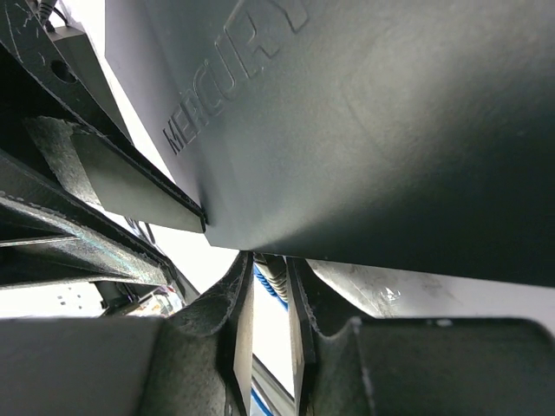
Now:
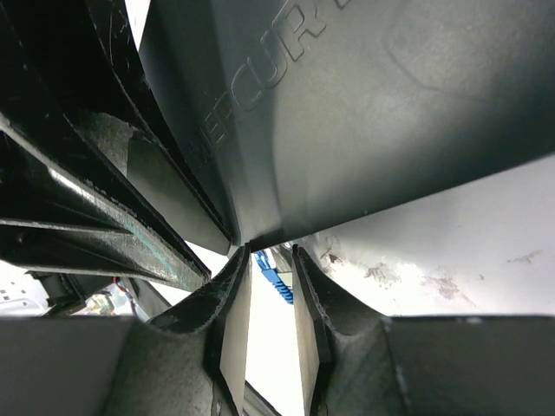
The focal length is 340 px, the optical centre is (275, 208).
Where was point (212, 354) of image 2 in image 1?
on the gripper
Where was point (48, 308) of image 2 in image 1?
[103, 309]
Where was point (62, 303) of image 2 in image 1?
[116, 305]
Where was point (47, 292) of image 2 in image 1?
[101, 295]
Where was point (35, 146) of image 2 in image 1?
out of view
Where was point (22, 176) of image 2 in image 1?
out of view
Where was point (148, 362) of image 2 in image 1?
on the gripper
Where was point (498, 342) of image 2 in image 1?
on the gripper
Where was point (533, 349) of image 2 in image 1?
on the gripper
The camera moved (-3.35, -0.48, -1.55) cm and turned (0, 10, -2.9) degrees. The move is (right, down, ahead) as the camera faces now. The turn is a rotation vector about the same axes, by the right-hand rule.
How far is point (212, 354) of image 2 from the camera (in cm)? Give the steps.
Match in image 1: it moves with the camera, so can't triangulate
Depth ≈ 6.5 cm
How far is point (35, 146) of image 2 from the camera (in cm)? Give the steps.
Match in image 1: out of view, so can't triangulate
Depth ≈ 9.6 cm
